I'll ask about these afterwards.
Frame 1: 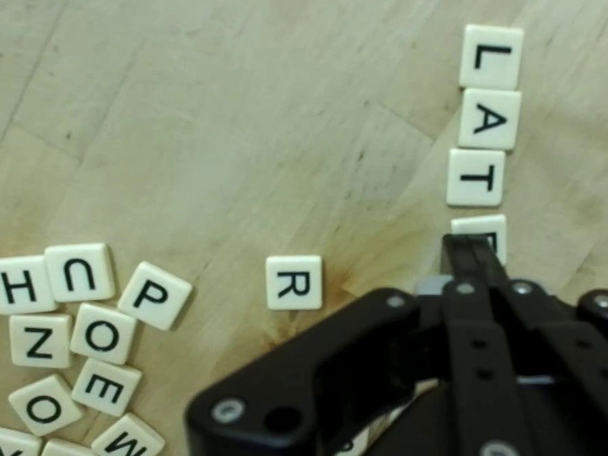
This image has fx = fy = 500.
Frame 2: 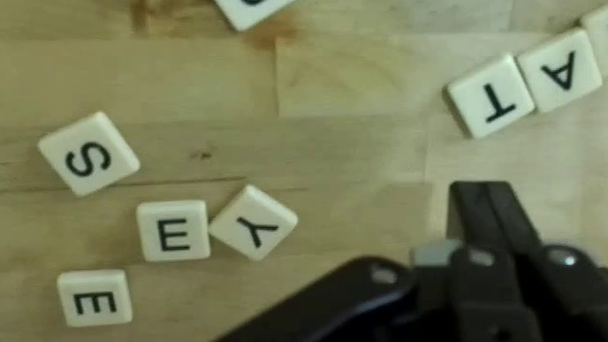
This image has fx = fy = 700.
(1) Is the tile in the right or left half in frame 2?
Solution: Right
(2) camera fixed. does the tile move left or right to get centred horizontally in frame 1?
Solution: Right
